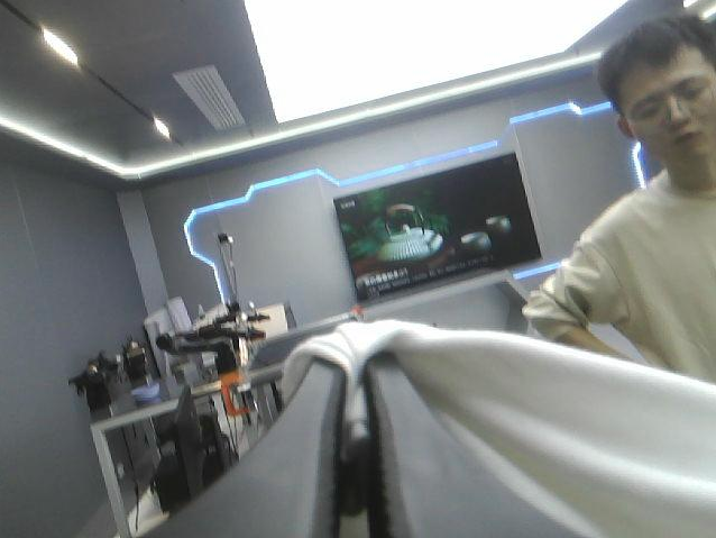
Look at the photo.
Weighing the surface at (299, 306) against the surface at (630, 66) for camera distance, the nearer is the surface at (630, 66).
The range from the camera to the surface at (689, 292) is ninety-nine centimetres.
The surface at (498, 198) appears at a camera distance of five hundred forty centimetres.
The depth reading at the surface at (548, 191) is five hundred thirty-six centimetres.
